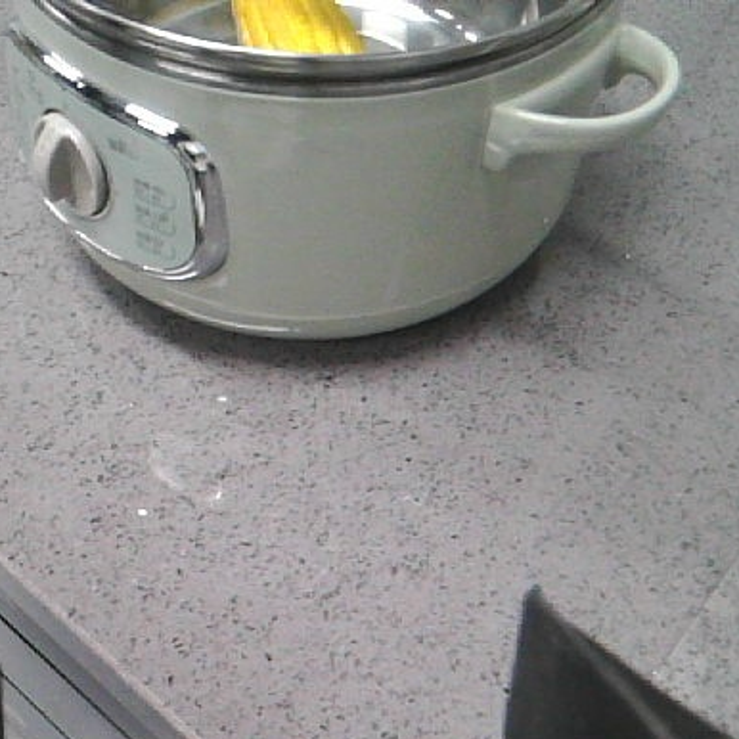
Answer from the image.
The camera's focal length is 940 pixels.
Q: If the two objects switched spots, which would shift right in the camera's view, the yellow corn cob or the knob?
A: the knob
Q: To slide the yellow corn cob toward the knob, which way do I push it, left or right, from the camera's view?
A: left
